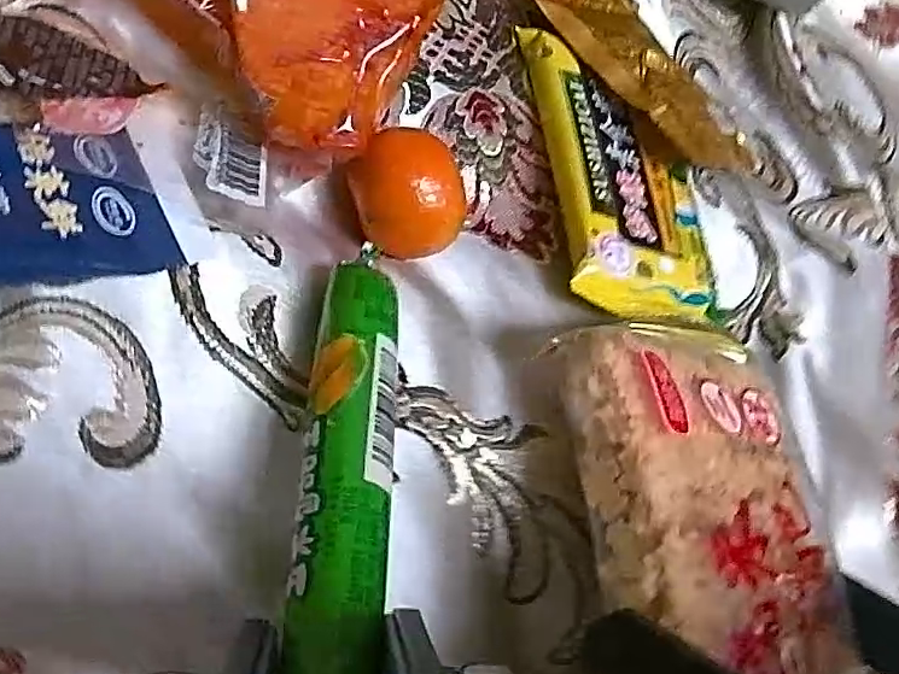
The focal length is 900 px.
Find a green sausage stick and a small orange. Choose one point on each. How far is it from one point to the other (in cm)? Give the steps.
Green sausage stick: at (342, 503), depth ~ 16.5 cm
Small orange: at (408, 192), depth ~ 21.3 cm
Offset across the image ~ 7.3 cm
Depth offset = 21.3 - 16.5 = 4.8 cm
Total distance = sqrt(offset across the image**2 + depth offset**2) = sqrt(7.3**2 + 4.8**2) = 8.7 cm
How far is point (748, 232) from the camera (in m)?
0.27
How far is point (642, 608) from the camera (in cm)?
17.5
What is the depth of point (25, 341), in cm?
17.5
